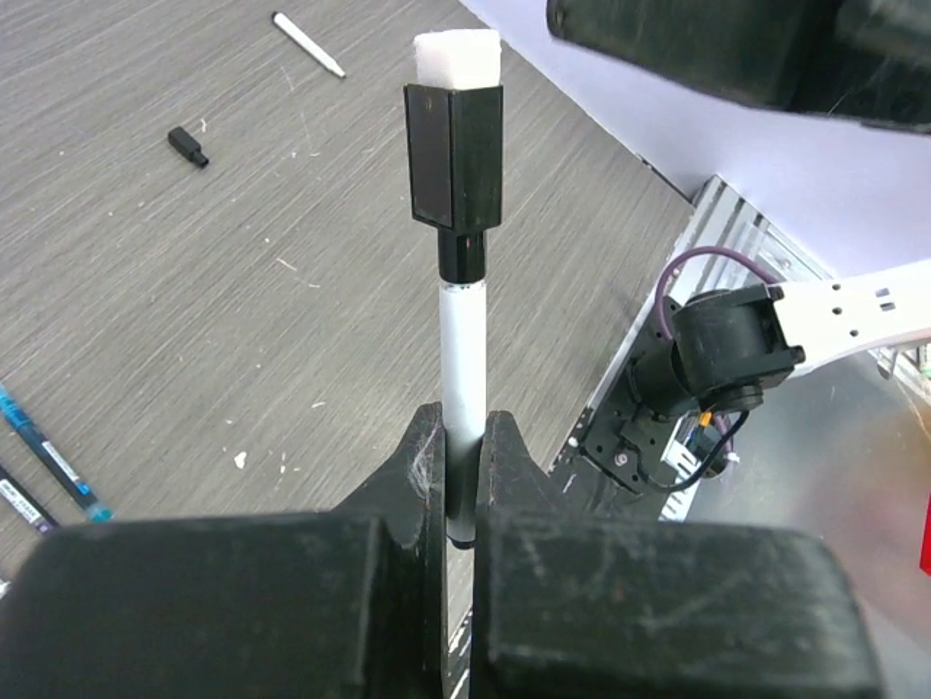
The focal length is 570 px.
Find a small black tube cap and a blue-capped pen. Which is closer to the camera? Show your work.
Small black tube cap: pixel (182, 141), depth ~ 43.3 cm
Blue-capped pen: pixel (26, 430), depth ~ 33.7 cm
Comparison: 33.7 < 43.3
Answer: blue-capped pen
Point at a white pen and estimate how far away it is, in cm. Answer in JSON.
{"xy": [282, 22], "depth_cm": 51.4}
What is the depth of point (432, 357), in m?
0.461
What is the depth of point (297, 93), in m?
0.501
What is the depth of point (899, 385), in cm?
67.6
